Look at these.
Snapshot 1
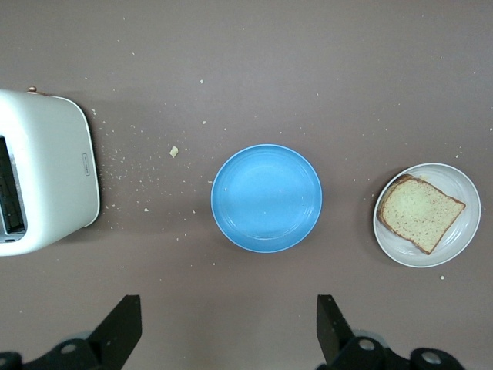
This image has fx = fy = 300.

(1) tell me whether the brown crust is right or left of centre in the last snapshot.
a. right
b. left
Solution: a
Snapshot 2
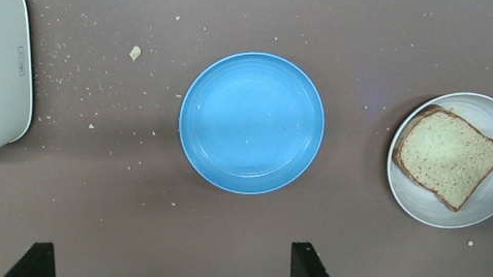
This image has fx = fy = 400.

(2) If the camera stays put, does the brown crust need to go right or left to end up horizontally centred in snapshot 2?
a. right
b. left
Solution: b
